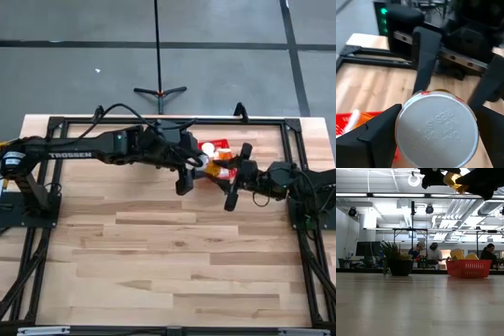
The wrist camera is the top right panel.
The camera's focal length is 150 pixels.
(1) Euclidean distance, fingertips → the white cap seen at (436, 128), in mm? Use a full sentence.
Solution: Distance from the claw tips to the white cap seen at (436, 128) is estimated at 30 millimetres.
